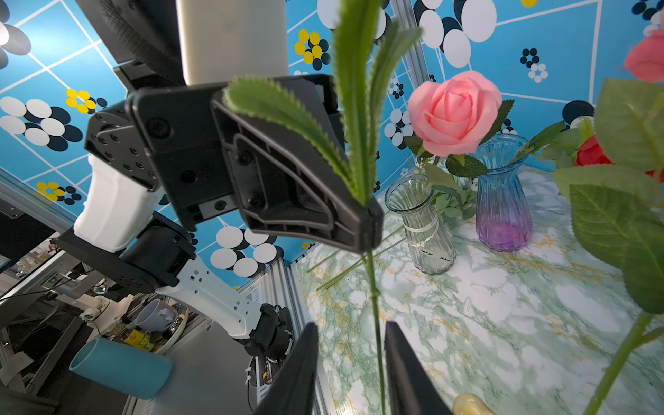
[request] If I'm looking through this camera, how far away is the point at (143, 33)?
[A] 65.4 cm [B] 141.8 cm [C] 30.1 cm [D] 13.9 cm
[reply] D
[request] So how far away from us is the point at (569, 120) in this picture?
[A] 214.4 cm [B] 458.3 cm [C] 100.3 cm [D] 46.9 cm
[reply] D
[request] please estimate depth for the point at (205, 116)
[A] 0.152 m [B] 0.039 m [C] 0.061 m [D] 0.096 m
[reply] D
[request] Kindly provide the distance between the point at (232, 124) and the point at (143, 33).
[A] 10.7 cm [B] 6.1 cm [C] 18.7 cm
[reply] A
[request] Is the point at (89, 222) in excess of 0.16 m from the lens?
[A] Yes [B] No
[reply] A
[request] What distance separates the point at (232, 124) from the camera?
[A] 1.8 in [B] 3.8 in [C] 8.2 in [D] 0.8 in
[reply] B
